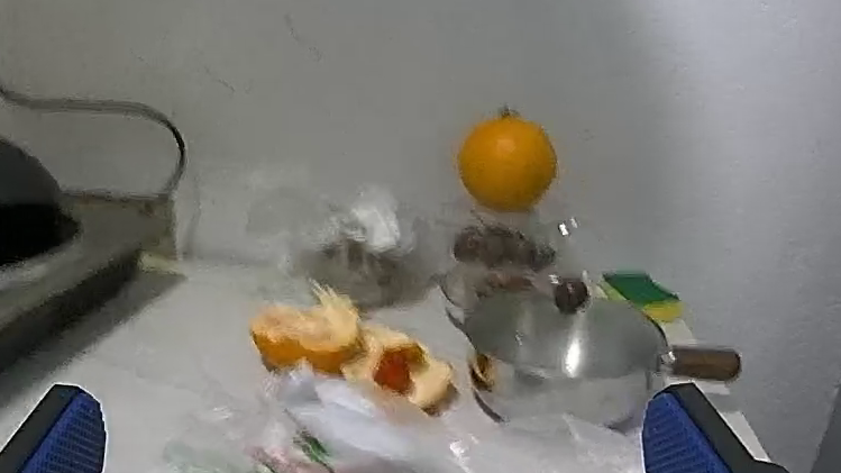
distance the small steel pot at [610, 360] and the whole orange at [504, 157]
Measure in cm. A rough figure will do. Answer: 21 cm
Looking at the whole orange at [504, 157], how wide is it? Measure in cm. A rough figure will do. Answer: 9 cm
